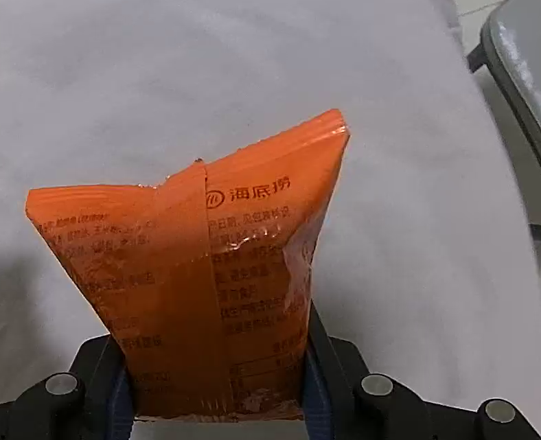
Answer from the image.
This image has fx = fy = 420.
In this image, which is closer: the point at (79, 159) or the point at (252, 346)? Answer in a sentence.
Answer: The nearer one is the point at (252, 346).
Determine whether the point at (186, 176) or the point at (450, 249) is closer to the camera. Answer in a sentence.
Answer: The point at (186, 176) is nearer the lens.
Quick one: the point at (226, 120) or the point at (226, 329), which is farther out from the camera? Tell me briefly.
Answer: The point at (226, 120), I'd say.
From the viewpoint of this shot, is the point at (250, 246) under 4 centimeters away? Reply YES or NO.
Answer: NO.
